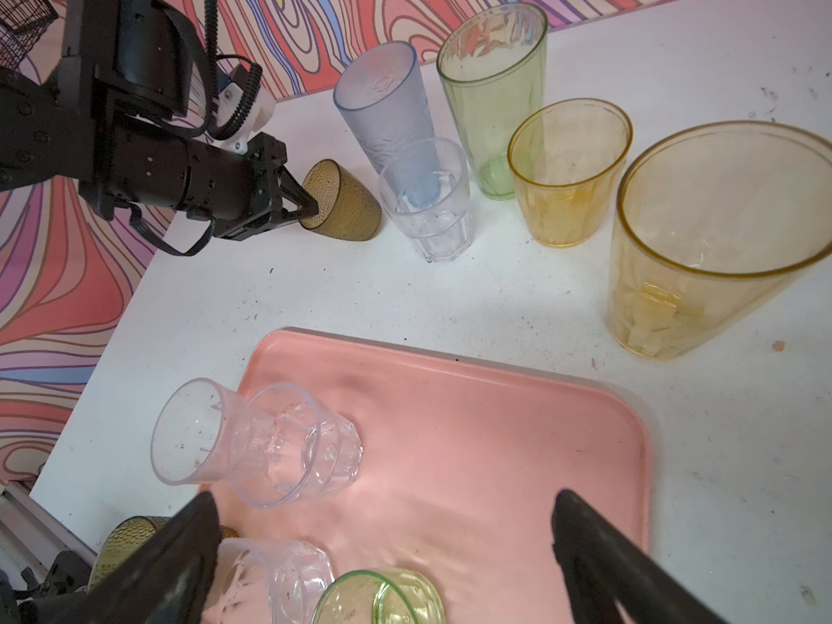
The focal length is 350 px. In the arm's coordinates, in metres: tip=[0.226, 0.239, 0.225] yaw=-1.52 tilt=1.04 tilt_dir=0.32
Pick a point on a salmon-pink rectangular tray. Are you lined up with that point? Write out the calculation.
Salmon-pink rectangular tray: at (477, 438)
Going straight down, the gripper lands at: (491, 517)
Offset right in the image ≈ -0.002 m
Offset up in the image ≈ 0.053 m
Image right, in the arm's axes = (cos(yaw), sin(yaw)) = (cos(-1.52), sin(-1.52)) = (0.051, -0.999)
Image up, in the arm's axes = (-sin(yaw), cos(yaw)) = (0.999, 0.051)
Move = offset right × image right + offset up × image up = -0.002 × (0.051, -0.999) + 0.053 × (0.999, 0.051) = (0.053, 0.005) m
New position = tip + move = (0.226, 0.239) + (0.053, 0.005) = (0.279, 0.244) m
Length of the move = √(0.053² + 0.005²) = 0.053 m
Lined up (within 0.02 m)? 0.053 ≥ 0.02, so no
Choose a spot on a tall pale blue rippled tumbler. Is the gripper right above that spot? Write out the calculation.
Tall pale blue rippled tumbler: at (387, 124)
Going straight down, the gripper lands at: (491, 517)
Offset right in the image ≈ -0.026 m
Offset up in the image ≈ 0.287 m
Image right, in the arm's axes = (cos(yaw), sin(yaw)) = (cos(-1.52), sin(-1.52)) = (0.051, -0.999)
Image up, in the arm's axes = (-sin(yaw), cos(yaw)) = (0.999, 0.051)
Move = offset right × image right + offset up × image up = -0.026 × (0.051, -0.999) + 0.287 × (0.999, 0.051) = (0.285, 0.041) m
New position = tip + move = (0.226, 0.239) + (0.285, 0.041) = (0.511, 0.280) m
Length of the move = √(0.285² + 0.041²) = 0.288 m
Lined up (within 0.02 m)? 0.288 ≥ 0.02, so no
